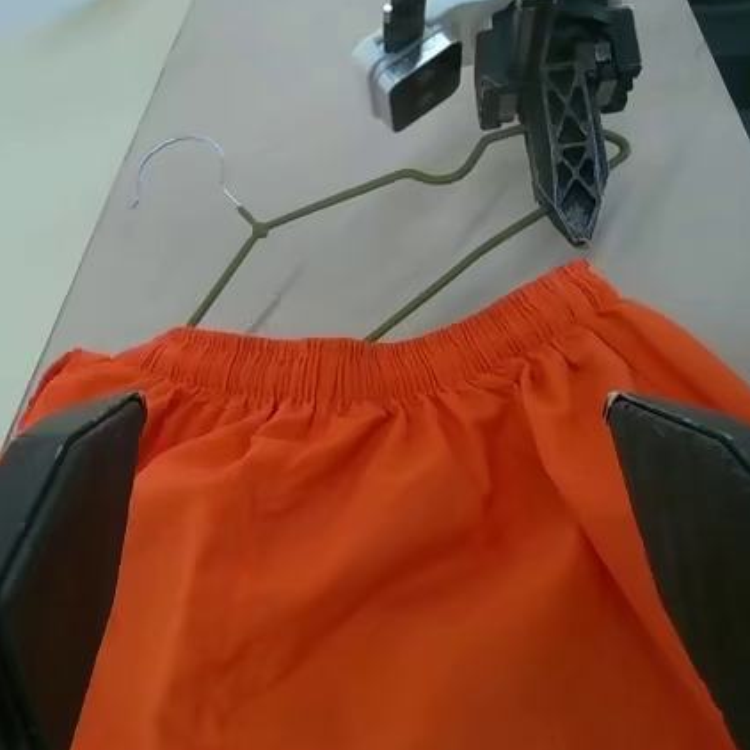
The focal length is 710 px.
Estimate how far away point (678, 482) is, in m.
0.087
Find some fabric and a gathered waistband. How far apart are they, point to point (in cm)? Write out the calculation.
Fabric: pixel (386, 567), depth: about 24.0 cm
Gathered waistband: pixel (315, 370), depth: about 29.6 cm
Offset in the image plane: about 7.2 cm
Depth offset = 29.6 - 24.0 = 5.6 cm
Distance = sqrt(offset in the image plane^2 + depth offset^2) = sqrt(7.2^2 + 5.6^2) = 9.1 cm
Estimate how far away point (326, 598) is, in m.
0.238
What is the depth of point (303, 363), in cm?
29.9
